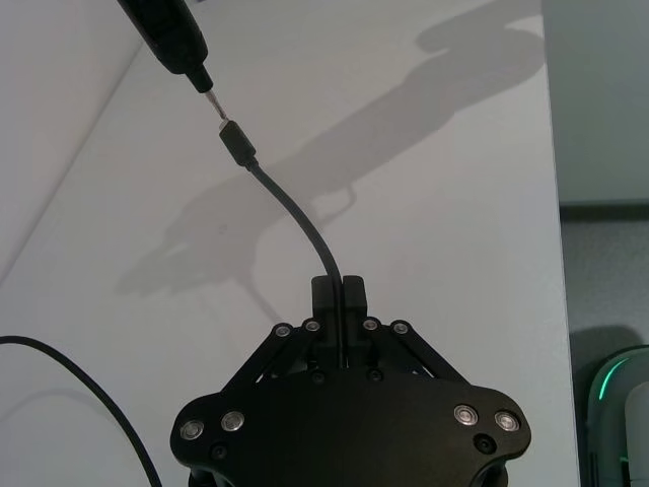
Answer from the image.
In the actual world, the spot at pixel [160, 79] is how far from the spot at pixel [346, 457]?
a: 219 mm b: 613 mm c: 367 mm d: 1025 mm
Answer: b
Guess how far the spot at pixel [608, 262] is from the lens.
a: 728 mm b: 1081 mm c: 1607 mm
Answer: b
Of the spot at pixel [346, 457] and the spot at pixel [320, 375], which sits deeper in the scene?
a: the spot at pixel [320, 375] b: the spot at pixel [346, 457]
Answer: a
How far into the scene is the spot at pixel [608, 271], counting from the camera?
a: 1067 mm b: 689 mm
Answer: a
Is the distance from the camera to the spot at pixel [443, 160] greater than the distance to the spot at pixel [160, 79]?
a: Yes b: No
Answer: b
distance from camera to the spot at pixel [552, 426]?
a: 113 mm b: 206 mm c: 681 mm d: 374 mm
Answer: b
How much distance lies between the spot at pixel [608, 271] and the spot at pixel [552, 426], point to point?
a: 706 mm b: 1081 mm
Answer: b
